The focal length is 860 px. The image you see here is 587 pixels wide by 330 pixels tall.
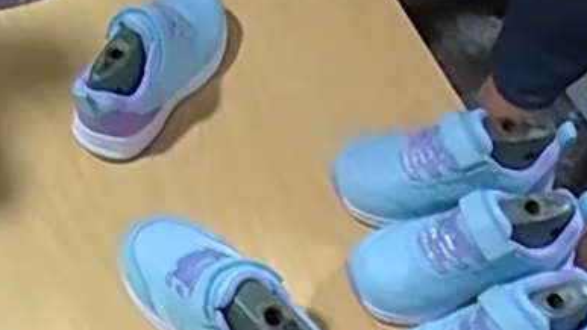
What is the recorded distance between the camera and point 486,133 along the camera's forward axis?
0.587 metres

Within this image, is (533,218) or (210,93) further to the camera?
(210,93)

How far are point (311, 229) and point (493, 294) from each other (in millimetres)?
155

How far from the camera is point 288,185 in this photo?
0.663 meters

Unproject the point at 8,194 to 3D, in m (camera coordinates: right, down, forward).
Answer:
(-0.213, 0.022, 0.626)

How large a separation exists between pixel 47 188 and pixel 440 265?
29.2 centimetres

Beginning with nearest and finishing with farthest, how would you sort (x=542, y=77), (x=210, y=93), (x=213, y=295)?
(x=213, y=295) < (x=210, y=93) < (x=542, y=77)

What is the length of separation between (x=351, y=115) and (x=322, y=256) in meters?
0.135

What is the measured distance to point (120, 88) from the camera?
0.616 m

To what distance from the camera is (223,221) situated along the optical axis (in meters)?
0.629

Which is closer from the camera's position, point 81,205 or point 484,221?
point 484,221

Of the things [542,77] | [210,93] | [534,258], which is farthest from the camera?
[542,77]

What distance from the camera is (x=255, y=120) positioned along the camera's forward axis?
2.273ft

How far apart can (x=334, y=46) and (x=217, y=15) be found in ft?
0.336

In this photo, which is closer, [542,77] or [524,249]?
[524,249]

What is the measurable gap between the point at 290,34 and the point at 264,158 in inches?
5.10

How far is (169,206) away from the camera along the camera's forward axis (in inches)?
24.75

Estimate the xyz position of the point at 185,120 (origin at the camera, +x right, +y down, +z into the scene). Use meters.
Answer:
(-0.087, -0.036, 0.689)

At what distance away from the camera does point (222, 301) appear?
0.506 m

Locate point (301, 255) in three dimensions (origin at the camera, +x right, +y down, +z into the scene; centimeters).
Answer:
(0.5, 6.5, 61.8)

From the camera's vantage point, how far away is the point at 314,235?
24.89 inches

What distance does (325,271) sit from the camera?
2.003ft

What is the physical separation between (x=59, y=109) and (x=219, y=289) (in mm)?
249
